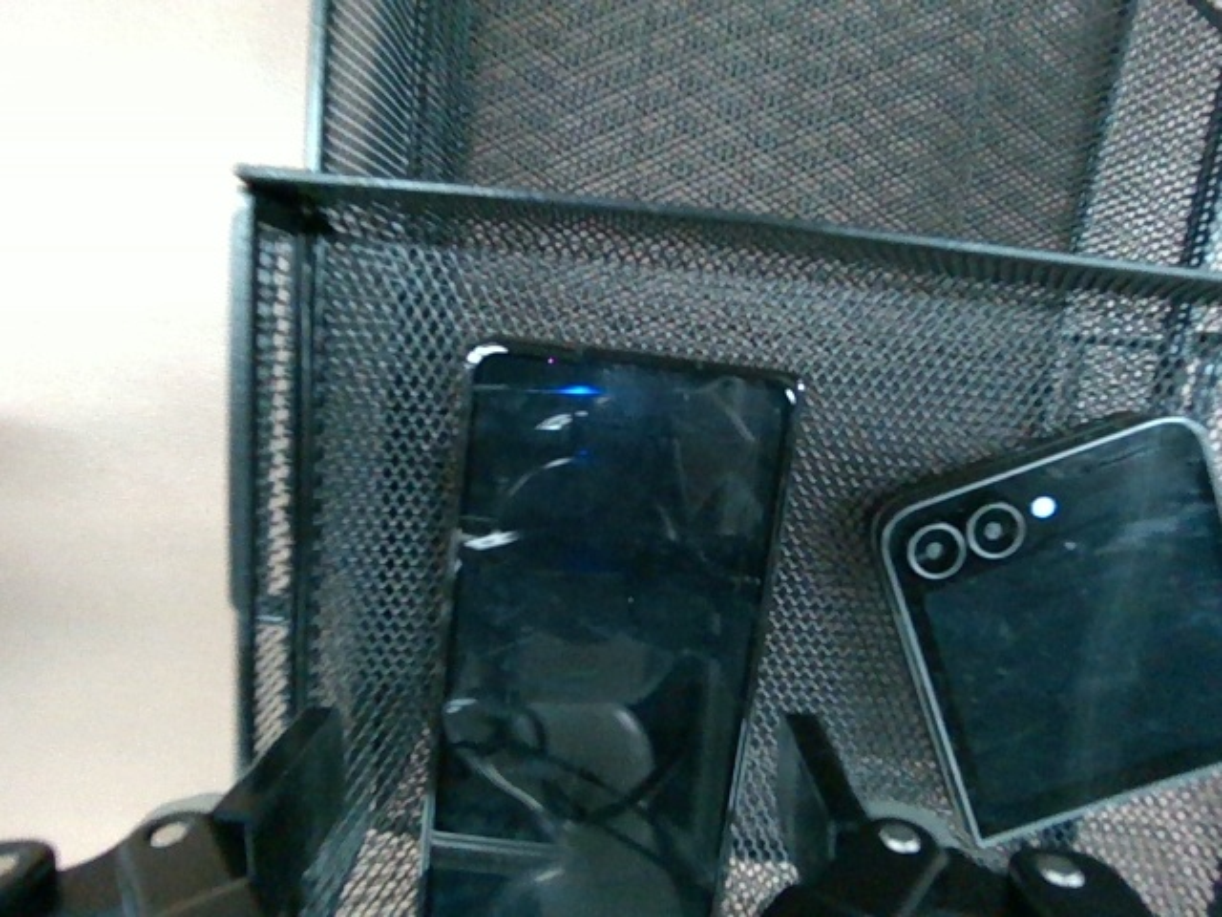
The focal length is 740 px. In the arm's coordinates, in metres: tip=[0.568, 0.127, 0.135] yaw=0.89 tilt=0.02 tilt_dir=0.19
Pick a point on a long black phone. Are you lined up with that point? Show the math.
Long black phone: pixel (611, 650)
Where the gripper would land: (567, 727)
Offset right in the picture ≈ 0.010 m
Offset up in the picture ≈ 0.017 m
Picture right, in the arm's axes = (cos(yaw), sin(yaw)) = (cos(0.89), sin(0.89)) = (0.629, 0.777)
Picture up, in the arm's axes = (-sin(yaw), cos(yaw)) = (-0.777, 0.629)
Move = offset right * picture right + offset up * picture up = 0.010 * (0.629, 0.777) + 0.017 * (-0.777, 0.629) = (-0.007, 0.018) m
Target = tip + move = (0.568, 0.127) + (-0.007, 0.018) = (0.561, 0.145) m
Length of the move = sqrt((-0.007)^2 + 0.018^2) = 0.019 m
Lined up (within 0.02 m)? 0.019 < 0.02, so yes
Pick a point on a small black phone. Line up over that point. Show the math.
Small black phone: pixel (1079, 623)
Where the gripper would land: (567, 727)
Offset right in the picture ≈ 0.111 m
Offset up in the picture ≈ 0.023 m
Picture right, in the arm's axes = (cos(yaw), sin(yaw)) = (cos(0.89), sin(0.89)) = (0.629, 0.777)
Picture up, in the arm's axes = (-sin(yaw), cos(yaw)) = (-0.777, 0.629)
Move = offset right * picture right + offset up * picture up = 0.111 * (0.629, 0.777) + 0.023 * (-0.777, 0.629) = (0.052, 0.101) m
Target = tip + move = (0.568, 0.127) + (0.052, 0.101) = (0.620, 0.228) m
Length of the move = sqrt(0.052^2 + 0.101^2) = 0.114 m
Lined up before moving (within 0.02 m)? 0.114 >= 0.02, so no
